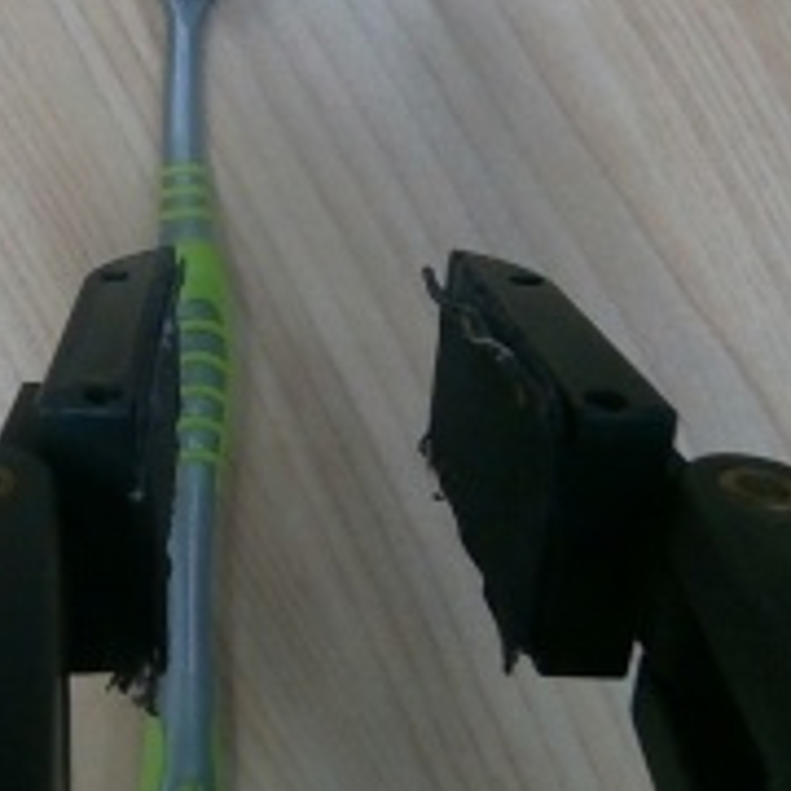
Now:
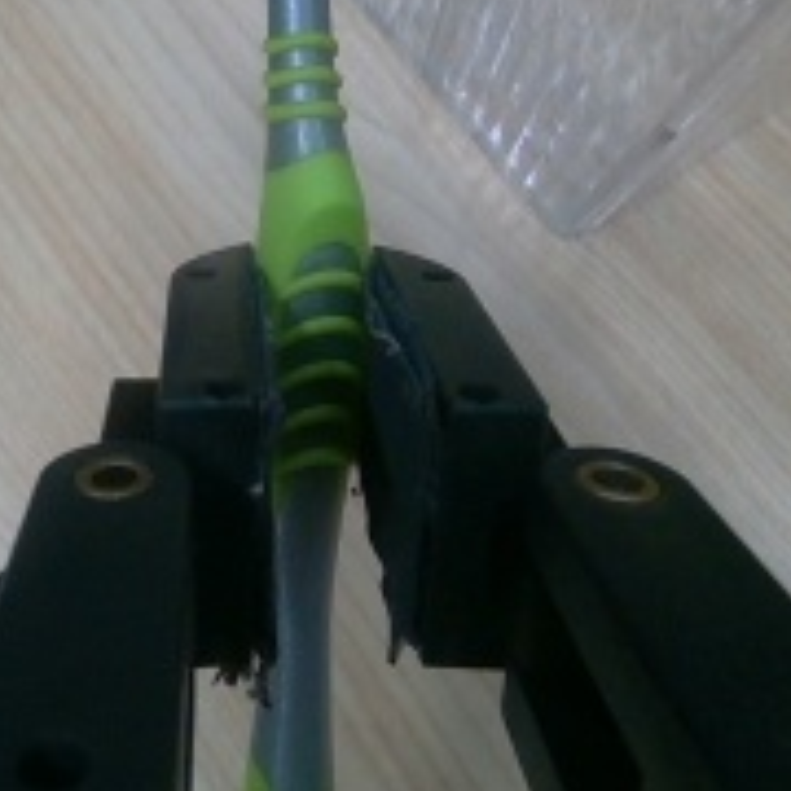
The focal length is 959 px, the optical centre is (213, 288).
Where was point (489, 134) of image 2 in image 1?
out of view
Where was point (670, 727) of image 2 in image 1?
on the gripper
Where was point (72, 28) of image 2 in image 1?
out of view
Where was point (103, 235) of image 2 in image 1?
out of view
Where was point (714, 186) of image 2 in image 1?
out of view
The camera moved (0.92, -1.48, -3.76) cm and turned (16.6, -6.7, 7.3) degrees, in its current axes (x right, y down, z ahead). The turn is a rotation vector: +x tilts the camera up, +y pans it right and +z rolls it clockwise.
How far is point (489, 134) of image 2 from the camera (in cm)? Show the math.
Match in image 1: out of view, so can't triangulate
Estimated depth: about 20.4 cm
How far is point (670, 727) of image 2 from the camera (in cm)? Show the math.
Match in image 1: it moves with the camera, so can't triangulate
Estimated depth: about 5.2 cm
